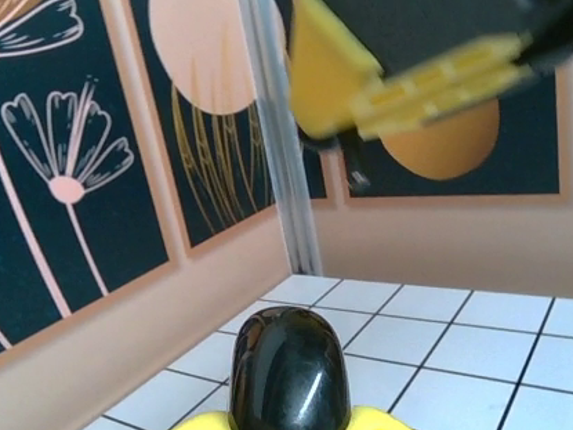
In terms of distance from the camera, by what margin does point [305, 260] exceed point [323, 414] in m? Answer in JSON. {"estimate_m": 0.874}
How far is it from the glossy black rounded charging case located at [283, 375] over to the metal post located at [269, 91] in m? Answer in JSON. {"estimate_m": 0.826}
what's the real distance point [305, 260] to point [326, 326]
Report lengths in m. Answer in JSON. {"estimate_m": 0.862}
